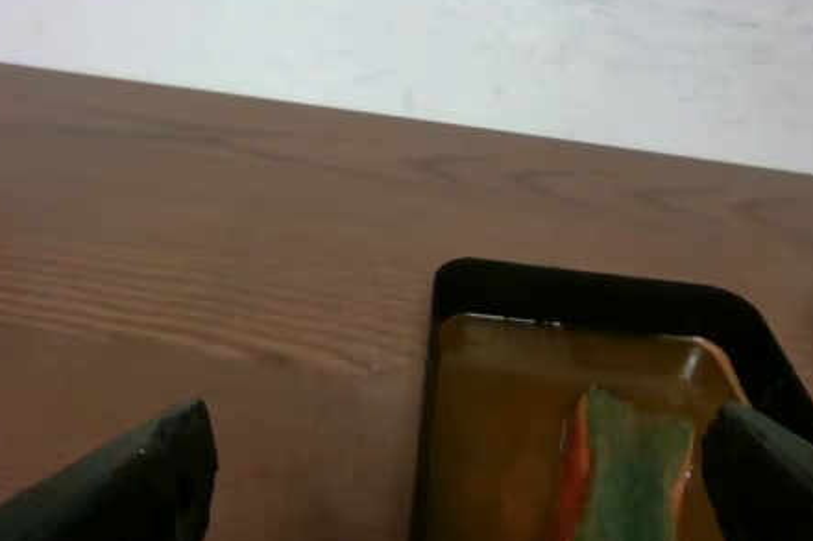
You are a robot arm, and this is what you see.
1. sideways move needed to align with the small rectangular tray located at [634, 309] in inches?
right 4.0 in
